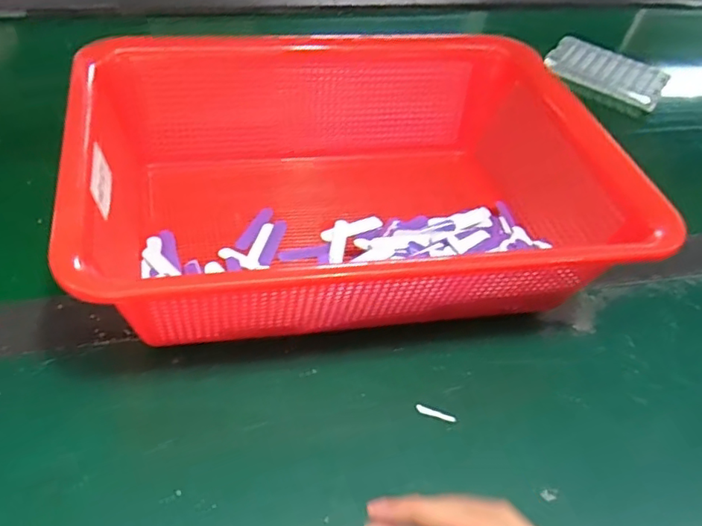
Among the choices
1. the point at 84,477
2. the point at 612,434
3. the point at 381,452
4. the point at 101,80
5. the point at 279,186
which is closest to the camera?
the point at 84,477

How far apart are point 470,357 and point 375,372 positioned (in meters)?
0.071

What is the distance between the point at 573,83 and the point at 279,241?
472mm

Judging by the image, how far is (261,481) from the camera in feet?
0.985

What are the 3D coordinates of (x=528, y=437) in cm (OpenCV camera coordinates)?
(11.1, 11.2, 35.4)

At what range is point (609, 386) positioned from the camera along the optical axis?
39.6cm

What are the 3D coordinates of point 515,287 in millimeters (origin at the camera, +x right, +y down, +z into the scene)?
(105, 19, 377)

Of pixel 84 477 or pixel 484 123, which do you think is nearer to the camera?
pixel 84 477

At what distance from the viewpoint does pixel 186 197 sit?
1.536 feet

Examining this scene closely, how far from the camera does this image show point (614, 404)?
1.264 feet

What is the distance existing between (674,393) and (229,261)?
32.4 centimetres

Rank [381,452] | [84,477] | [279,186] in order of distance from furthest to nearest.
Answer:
1. [279,186]
2. [381,452]
3. [84,477]

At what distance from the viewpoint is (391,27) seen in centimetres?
80.9

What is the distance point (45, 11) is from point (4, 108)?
0.205 metres

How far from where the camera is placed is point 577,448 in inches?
13.99

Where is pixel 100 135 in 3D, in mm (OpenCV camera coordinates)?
(-188, -94, 417)

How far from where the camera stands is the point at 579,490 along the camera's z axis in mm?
336

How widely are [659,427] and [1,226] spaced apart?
49.0 cm

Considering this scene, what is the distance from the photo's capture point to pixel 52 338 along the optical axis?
34.1cm

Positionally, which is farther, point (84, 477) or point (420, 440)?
point (420, 440)

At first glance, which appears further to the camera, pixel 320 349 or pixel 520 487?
pixel 320 349

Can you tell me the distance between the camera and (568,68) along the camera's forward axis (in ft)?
2.365

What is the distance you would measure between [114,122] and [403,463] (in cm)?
32.6
